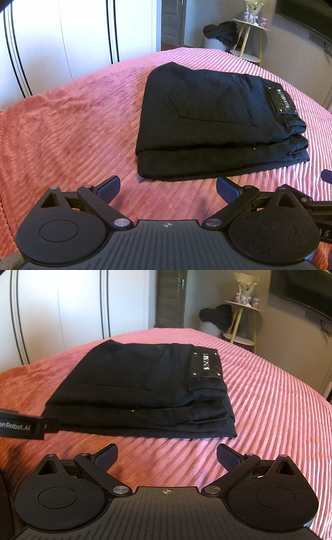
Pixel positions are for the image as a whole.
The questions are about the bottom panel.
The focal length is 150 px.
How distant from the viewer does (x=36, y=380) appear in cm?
33.0

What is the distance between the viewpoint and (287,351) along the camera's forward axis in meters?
1.30

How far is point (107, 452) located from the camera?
0.11 metres

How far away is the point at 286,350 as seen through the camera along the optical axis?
1303mm

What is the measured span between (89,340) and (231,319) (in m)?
1.65

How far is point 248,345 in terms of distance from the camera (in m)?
1.60

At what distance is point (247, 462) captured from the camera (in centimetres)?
7.7

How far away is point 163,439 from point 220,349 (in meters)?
0.44

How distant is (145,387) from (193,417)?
99 mm

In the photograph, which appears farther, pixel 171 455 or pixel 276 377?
pixel 276 377

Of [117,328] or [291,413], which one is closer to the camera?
[291,413]

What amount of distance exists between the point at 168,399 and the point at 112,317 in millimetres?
1329

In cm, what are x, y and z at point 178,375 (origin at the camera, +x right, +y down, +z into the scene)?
(2.3, -6.0, 28.7)

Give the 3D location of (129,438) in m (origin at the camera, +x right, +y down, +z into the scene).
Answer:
(-0.058, 0.048, 0.231)

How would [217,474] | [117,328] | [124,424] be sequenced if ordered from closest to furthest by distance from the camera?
[217,474]
[124,424]
[117,328]

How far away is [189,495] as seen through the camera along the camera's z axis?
53 millimetres

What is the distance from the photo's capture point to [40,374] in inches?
13.90
